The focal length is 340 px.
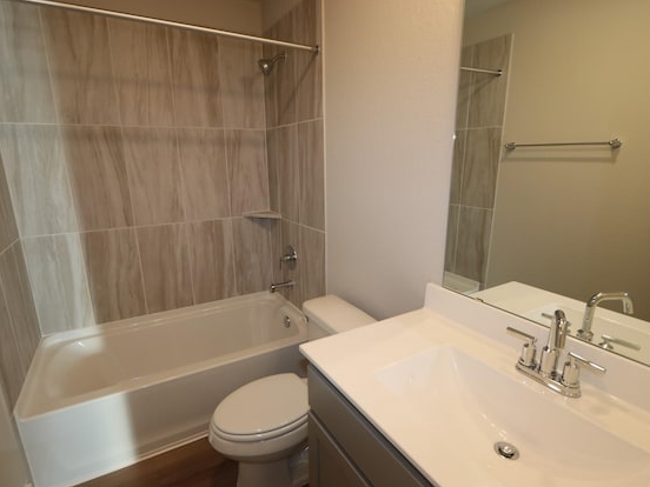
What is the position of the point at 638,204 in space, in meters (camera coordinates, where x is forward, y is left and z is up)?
(0.74, -0.67, 0.09)

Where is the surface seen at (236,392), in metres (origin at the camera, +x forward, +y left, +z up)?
(1.45, 0.38, -0.64)

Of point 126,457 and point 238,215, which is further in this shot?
point 238,215

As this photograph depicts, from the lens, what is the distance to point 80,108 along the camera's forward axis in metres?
1.77

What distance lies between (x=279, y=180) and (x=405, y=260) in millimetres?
1189

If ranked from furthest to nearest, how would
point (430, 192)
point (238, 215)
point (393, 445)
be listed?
1. point (238, 215)
2. point (430, 192)
3. point (393, 445)

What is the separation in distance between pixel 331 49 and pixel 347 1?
0.20 meters

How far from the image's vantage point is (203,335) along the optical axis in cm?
226

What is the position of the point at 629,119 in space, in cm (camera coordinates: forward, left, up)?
(73, -64, 26)

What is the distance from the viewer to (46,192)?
1.77 meters

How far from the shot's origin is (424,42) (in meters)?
1.09

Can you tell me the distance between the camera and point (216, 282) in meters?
2.35

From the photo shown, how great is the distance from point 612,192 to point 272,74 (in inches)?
75.3

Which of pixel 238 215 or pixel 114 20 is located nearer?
pixel 114 20

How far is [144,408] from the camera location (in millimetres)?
1577

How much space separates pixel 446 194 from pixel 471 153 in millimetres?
144

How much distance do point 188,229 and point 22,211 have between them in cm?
83

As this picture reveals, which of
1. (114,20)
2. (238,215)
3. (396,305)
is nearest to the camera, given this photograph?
(396,305)

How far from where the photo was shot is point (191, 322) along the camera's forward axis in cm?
222

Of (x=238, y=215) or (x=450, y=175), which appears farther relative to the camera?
(x=238, y=215)

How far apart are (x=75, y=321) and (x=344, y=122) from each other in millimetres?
1908

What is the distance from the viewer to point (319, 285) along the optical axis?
1.90m

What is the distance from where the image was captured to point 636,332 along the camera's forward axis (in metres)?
0.77
